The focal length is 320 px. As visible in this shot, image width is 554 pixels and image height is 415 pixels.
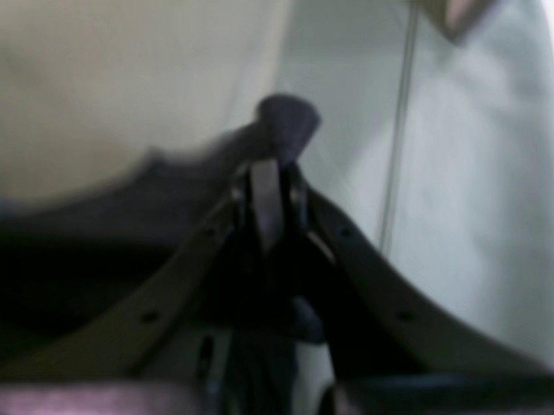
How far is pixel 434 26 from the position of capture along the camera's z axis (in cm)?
32.2

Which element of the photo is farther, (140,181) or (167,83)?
(167,83)

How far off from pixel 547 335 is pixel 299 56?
313mm

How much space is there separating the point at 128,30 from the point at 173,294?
0.28 m

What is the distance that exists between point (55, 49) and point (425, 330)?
31.3 cm

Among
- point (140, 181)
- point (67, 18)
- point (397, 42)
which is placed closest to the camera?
point (140, 181)

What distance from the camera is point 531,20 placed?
1.165ft

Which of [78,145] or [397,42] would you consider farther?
[397,42]

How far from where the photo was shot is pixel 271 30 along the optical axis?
283 millimetres

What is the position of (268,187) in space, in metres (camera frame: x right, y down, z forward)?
(-0.003, -0.006, 0.100)

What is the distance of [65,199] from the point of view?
0.22 meters

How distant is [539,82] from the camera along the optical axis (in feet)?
1.06

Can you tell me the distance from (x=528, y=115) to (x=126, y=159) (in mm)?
372

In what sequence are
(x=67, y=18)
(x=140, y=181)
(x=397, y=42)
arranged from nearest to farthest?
(x=140, y=181)
(x=67, y=18)
(x=397, y=42)

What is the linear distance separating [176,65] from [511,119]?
31.5 centimetres

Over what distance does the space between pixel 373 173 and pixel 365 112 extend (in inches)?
2.23

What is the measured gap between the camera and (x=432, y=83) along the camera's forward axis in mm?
297

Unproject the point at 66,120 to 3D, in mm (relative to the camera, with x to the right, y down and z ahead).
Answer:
(-156, -64, 235)

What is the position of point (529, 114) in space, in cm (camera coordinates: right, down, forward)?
(25.0, -9.2, 30.8)

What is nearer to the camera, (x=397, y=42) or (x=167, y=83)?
(x=167, y=83)

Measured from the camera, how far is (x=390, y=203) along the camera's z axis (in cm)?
25.8

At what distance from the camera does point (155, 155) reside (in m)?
0.24

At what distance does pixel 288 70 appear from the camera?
0.897ft
